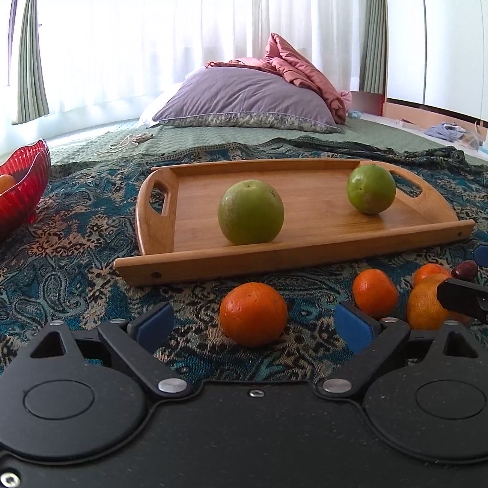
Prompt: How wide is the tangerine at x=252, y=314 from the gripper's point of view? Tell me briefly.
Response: 3.9 centimetres

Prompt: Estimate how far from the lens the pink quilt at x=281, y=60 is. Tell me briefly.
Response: Its depth is about 107.9 centimetres.

